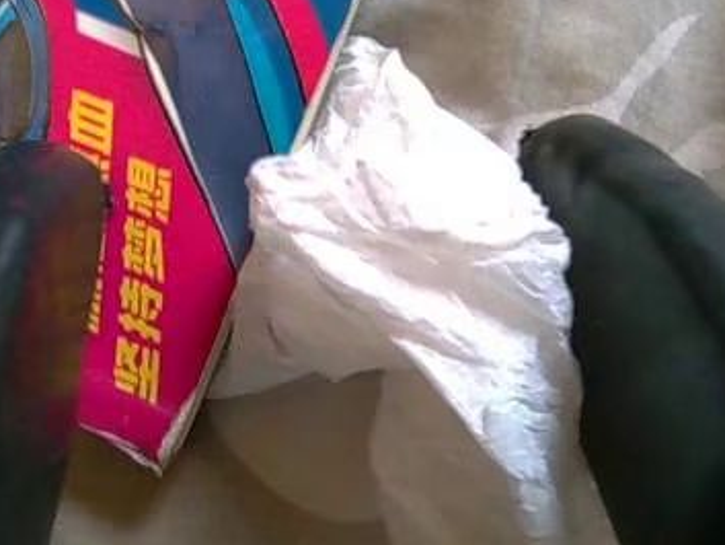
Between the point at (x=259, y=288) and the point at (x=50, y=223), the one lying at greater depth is the point at (x=259, y=288).
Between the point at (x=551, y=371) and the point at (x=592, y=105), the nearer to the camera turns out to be the point at (x=551, y=371).
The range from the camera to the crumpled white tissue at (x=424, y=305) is 8.1 centimetres.
